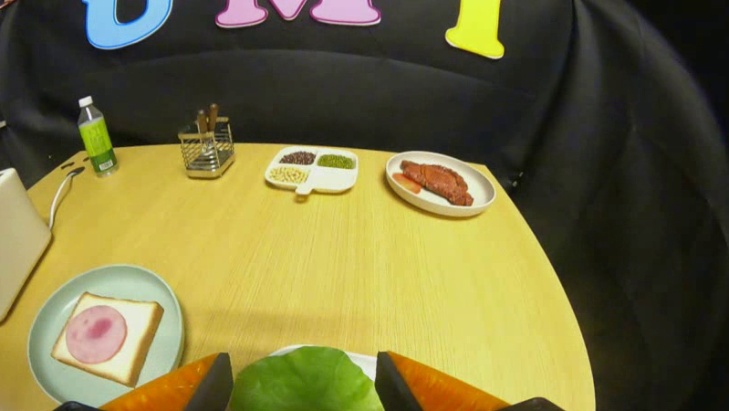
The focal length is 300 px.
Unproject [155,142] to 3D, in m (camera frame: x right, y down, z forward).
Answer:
(-0.563, -0.225, 0.668)

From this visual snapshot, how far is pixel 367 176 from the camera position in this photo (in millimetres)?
554

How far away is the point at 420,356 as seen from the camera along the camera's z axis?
0.25 m

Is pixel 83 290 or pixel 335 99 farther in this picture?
pixel 335 99

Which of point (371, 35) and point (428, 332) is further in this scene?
point (371, 35)

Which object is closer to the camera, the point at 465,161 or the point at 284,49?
the point at 284,49

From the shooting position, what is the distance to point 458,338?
0.28 m

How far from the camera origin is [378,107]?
683 mm

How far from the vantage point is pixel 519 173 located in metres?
0.83

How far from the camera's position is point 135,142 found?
65.5cm

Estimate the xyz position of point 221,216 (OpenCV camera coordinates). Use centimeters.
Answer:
(-21.3, 1.5, 41.2)

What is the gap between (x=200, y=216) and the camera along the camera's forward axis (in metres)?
0.40

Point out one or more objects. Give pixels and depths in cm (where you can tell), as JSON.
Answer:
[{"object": "green lettuce leaf", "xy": [309, 407]}, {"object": "pale green plate", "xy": [46, 336]}, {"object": "square bread slice", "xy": [133, 336], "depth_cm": 19.0}, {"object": "pink ham round", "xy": [96, 333], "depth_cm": 17.3}, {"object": "round wooden desk", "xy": [311, 263], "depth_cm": 34.9}]

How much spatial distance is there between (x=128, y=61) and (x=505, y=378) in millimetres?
1014

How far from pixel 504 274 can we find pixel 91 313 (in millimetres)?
500

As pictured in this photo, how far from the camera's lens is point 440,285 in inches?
13.44

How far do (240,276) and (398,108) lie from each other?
568mm

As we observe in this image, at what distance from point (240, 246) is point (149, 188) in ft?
0.94
